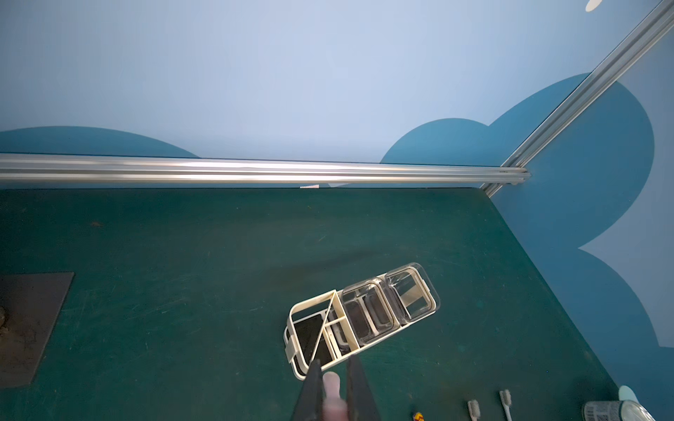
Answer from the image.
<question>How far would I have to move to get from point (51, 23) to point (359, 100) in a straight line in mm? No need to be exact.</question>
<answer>402 mm</answer>
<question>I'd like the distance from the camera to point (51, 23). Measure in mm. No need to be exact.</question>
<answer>266 mm</answer>
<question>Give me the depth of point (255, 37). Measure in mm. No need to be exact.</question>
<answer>322 mm</answer>
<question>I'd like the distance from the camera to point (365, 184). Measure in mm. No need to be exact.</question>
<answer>603 mm</answer>
